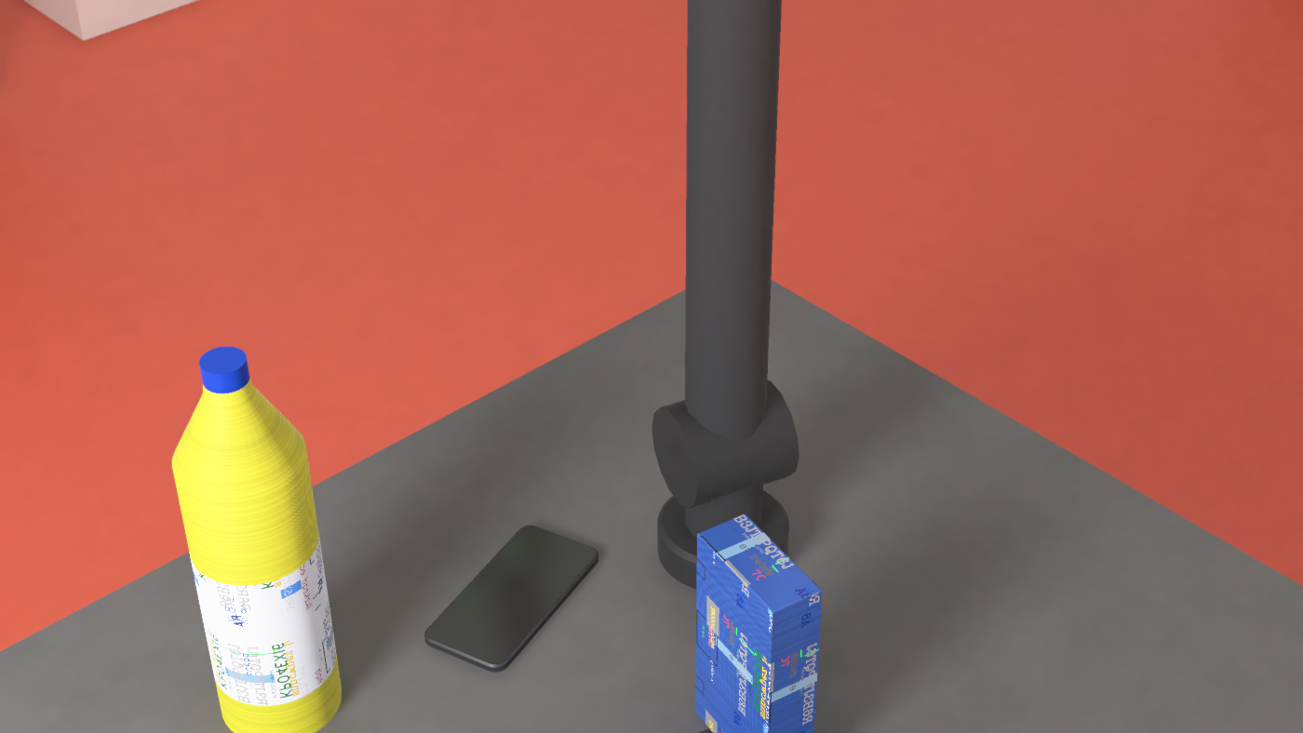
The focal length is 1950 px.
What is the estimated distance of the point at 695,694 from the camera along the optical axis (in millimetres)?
1438

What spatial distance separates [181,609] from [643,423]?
425mm

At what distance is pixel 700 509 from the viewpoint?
4.938 ft

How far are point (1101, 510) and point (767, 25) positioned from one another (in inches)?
22.18

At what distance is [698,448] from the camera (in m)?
1.45

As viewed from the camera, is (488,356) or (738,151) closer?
(738,151)

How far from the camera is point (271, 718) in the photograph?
1.39 m

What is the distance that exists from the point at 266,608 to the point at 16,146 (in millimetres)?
2198

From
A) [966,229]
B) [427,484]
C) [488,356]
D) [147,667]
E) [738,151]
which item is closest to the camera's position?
[738,151]

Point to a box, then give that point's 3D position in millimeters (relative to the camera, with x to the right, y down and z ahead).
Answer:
[754,633], at (68, 177, 1289)

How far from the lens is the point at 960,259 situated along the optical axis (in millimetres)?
2997

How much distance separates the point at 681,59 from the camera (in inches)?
138.92

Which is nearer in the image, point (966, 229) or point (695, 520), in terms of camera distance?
point (695, 520)

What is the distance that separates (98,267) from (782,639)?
198.8 cm

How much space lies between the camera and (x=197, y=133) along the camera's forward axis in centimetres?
332.7

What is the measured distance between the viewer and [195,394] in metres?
2.74

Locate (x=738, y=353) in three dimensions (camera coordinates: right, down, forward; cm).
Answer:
(6.3, -0.9, 140.8)

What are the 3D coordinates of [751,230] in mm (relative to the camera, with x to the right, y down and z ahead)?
(69, -94, 1347)
